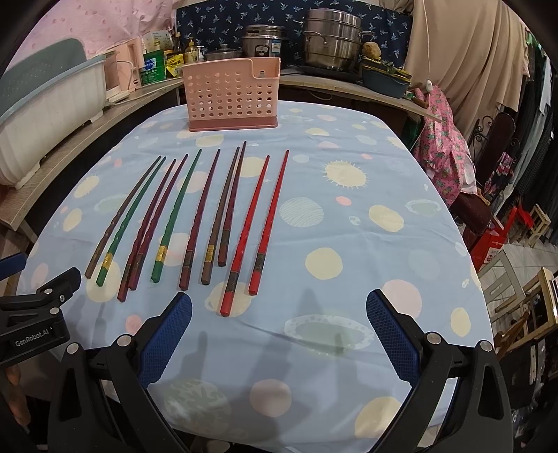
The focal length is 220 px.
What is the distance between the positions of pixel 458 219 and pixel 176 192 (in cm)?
125.2

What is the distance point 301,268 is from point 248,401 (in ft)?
0.41

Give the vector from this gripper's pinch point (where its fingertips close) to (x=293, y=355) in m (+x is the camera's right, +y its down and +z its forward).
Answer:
(0.009, 0.054, 0.015)

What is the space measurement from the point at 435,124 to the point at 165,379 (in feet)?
3.98

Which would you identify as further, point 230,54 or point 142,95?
point 230,54

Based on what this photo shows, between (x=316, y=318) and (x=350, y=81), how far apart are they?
1.03m

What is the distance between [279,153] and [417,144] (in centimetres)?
88.7

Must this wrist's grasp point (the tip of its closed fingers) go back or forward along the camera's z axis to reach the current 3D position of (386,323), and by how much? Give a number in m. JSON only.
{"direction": "back", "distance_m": 0.044}

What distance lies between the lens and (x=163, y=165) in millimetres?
300

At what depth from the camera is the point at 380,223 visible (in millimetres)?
236

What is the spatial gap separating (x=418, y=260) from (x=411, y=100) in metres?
1.03

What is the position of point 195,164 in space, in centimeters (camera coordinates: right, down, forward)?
(-12.9, -10.7, 30.0)

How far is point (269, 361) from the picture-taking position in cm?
14.1

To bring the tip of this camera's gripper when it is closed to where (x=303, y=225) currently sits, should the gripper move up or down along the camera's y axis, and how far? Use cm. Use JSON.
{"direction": "up", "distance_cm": 4.6}

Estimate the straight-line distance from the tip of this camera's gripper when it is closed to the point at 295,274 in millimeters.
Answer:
63

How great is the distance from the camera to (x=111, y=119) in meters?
0.34

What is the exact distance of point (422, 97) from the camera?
827 mm

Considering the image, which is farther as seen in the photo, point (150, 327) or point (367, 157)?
point (367, 157)

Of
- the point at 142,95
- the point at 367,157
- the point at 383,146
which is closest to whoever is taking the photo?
the point at 367,157

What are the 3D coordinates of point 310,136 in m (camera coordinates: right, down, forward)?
(0.055, -0.180, 0.369)

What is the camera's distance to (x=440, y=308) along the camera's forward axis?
165 mm

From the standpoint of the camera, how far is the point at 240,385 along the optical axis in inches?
4.99

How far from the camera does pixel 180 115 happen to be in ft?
1.51

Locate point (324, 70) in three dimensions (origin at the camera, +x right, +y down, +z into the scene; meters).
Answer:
(0.199, -0.735, 0.749)

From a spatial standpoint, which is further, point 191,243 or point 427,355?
point 191,243

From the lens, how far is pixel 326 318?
164 millimetres

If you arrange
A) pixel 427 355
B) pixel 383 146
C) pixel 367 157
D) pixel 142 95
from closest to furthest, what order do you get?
pixel 427 355 → pixel 367 157 → pixel 383 146 → pixel 142 95
